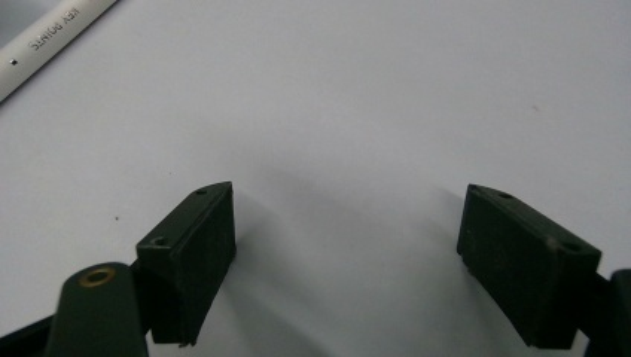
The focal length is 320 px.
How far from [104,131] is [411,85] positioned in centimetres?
12.6

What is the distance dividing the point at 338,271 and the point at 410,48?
11.0 centimetres

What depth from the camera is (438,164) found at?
0.12 m

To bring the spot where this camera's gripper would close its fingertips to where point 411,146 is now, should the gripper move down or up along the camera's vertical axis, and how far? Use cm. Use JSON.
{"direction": "up", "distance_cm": 1.9}

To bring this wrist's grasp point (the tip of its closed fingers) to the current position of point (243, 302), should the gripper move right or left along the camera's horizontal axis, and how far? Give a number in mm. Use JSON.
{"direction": "left", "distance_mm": 30}

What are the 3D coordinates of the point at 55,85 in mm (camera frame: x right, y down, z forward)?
(-112, -40, 139)

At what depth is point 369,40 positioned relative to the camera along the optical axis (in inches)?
6.03

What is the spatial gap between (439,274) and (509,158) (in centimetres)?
5.5

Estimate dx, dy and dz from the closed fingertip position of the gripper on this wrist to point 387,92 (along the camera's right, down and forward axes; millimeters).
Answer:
(22, -43, 24)

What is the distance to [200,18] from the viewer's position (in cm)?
16.2

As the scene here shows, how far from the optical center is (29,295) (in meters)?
0.10

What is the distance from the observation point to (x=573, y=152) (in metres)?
0.12

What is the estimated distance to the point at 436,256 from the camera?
10.2cm

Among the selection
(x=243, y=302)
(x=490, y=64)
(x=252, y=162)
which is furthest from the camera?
(x=490, y=64)

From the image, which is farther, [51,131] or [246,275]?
[51,131]

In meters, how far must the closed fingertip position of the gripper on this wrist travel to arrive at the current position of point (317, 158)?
0.02

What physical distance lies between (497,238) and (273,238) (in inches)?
2.51

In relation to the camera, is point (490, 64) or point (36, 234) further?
point (490, 64)

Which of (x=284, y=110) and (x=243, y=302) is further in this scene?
(x=284, y=110)

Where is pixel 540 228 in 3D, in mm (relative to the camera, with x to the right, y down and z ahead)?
(43, 10, 62)

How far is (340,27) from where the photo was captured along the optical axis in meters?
0.16

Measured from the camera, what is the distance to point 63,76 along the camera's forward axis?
14.2cm

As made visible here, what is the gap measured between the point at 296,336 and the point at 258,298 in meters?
0.02

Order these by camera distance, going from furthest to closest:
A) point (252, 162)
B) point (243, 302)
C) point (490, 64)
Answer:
point (490, 64), point (252, 162), point (243, 302)

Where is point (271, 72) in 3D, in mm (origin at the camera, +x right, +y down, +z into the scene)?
(-19, -47, 143)

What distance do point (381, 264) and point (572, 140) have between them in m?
0.09

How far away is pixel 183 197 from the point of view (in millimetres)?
110
